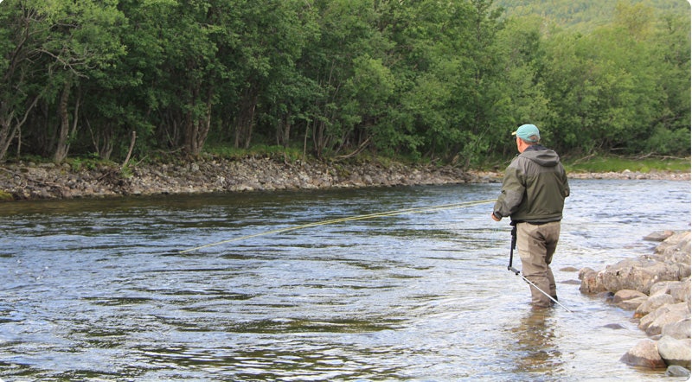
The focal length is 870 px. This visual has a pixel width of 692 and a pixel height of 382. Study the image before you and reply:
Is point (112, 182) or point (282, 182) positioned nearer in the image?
point (112, 182)

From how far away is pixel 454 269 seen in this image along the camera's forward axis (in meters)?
11.8

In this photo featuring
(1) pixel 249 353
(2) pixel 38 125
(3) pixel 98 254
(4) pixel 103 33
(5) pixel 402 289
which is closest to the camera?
(1) pixel 249 353

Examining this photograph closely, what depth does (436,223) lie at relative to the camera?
19.3 m

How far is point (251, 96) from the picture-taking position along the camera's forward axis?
38906mm

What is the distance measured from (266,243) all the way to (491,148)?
1668 inches

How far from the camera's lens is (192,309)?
8773 millimetres

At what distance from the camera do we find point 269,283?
10.5 metres

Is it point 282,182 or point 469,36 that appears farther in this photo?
point 469,36

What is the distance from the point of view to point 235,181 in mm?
32531

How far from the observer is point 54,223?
17703mm

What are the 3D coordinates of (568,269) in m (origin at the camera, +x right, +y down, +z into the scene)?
(3.03, 1.07, 11.78)

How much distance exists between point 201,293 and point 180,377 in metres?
3.63

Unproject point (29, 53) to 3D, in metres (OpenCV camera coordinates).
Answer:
(-9.58, -4.18, 26.23)

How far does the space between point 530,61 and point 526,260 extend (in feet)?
173

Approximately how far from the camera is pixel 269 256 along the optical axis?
43.1 feet

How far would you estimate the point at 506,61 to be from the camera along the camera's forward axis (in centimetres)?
5406

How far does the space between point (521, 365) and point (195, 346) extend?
2645 millimetres

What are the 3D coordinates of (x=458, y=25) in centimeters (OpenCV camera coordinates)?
(664, -975, 5094)

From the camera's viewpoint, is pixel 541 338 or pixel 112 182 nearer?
pixel 541 338

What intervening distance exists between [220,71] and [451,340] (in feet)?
88.8

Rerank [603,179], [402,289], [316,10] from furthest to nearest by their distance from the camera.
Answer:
[603,179] > [316,10] > [402,289]

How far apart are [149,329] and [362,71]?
109 feet
